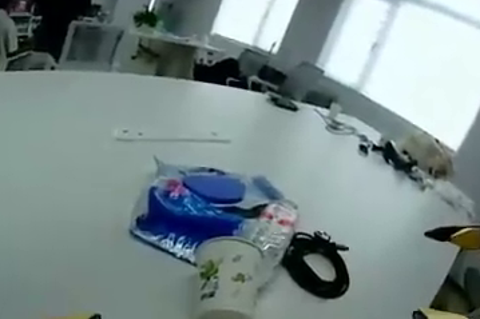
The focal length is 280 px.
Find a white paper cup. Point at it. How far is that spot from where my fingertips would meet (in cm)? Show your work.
Where the fingertips would meet: pixel (243, 306), depth ≈ 12.4 cm
White paper cup: pixel (227, 260), depth ≈ 26.8 cm
Ahead = object depth − fingertip depth = 26.8 − 12.4 = 14.4 cm
Right of the fingertips ≈ -1.8 cm
Down from the fingertips ≈ 1.1 cm
Distance = √(ahead² + right² + down²) = √(14.4² + (-1.8)² + 1.1²) = 14.6 cm
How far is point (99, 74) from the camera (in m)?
0.864
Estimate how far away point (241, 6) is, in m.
3.589
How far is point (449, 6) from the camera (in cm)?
164.5
